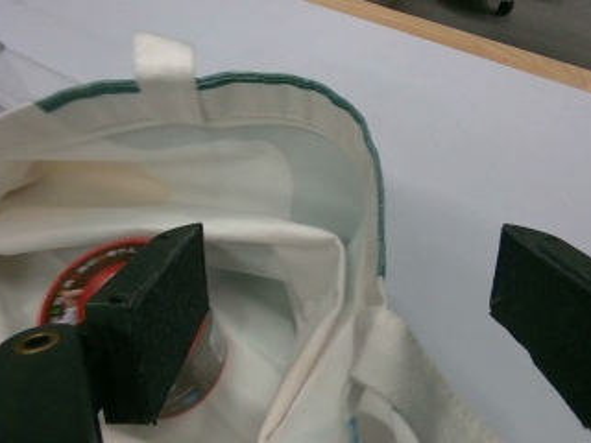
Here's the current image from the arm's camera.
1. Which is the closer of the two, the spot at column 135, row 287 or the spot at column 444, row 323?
spot at column 135, row 287
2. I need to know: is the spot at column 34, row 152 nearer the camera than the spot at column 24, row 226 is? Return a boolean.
true
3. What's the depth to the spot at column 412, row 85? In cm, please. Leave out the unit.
36.9
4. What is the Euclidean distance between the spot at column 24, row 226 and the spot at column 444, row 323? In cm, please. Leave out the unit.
24.2
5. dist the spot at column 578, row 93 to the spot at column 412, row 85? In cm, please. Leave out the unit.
15.9
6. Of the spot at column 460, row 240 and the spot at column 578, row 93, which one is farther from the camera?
spot at column 578, row 93
